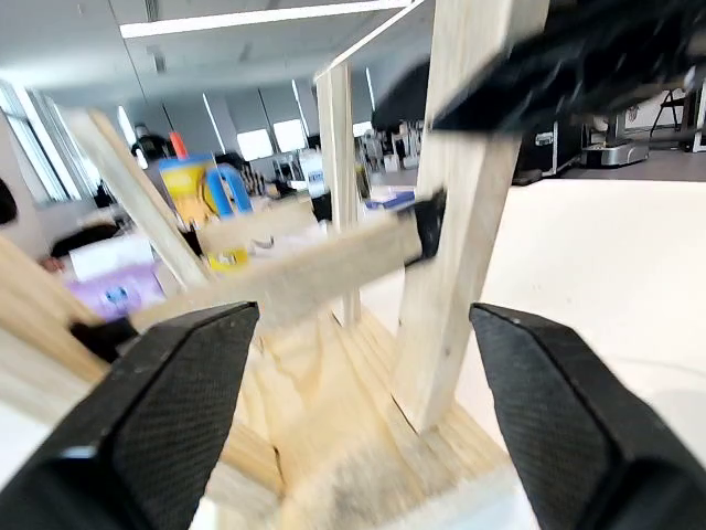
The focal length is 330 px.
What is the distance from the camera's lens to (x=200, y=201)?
51.8 centimetres

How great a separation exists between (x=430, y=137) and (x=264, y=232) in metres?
0.187

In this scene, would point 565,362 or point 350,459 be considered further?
point 350,459

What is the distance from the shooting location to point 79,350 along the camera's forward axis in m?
0.100

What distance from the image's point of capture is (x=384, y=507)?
0.163m

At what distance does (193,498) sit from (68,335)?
0.070 m

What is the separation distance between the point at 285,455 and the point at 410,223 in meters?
0.158

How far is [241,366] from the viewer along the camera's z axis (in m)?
0.090

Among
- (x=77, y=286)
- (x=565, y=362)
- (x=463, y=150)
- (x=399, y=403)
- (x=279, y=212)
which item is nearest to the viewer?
(x=565, y=362)

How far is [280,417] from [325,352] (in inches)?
2.87

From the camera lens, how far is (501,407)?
8.1cm

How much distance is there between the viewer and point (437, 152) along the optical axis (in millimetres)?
131

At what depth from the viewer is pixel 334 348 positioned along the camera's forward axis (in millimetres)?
296

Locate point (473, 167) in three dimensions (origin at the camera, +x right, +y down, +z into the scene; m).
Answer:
(0.040, -0.043, 0.118)

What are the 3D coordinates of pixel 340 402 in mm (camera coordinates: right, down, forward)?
(-14, 80, 234)

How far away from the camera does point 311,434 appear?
0.214 meters

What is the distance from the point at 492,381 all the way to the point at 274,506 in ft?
0.484

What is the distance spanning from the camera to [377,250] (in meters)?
0.140

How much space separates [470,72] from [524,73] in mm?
16

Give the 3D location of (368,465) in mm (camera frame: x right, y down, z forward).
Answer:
(5, 97, 184)

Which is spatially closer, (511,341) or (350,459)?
(511,341)

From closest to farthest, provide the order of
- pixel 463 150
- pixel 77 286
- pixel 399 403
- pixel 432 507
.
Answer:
pixel 463 150 → pixel 432 507 → pixel 399 403 → pixel 77 286
